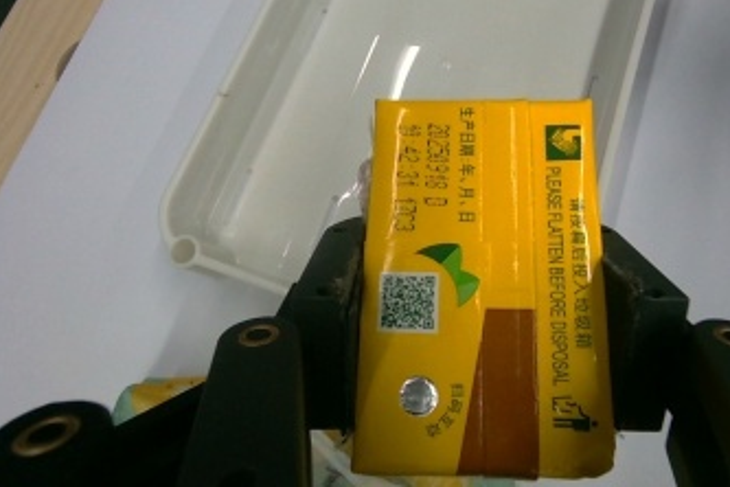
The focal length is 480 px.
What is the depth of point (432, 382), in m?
0.078
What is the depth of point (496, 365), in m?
0.079
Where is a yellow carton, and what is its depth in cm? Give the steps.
Position in the image: (485, 402)
Endpoints: (365, 289), (601, 289)
Size in the image = 601 − 365 = 236 px
Physical size ≈ 4.1 cm
Distance from the camera = focal length × physical size / size in the image = 480 × 4.1 / 236 = 8.3 cm
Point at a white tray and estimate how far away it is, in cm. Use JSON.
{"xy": [400, 29], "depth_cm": 29.7}
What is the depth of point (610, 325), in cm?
7.9
